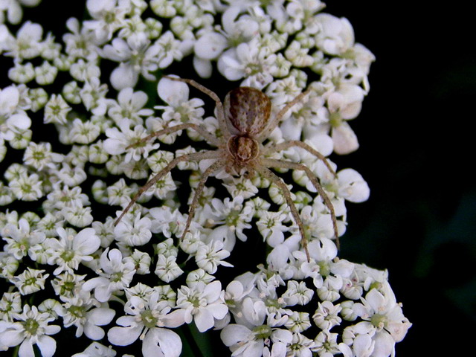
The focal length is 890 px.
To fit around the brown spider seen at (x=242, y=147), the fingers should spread 1.5 centimetres.
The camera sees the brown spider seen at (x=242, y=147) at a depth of 6.4 centimetres.
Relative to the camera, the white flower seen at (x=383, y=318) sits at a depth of 5.8 centimetres.
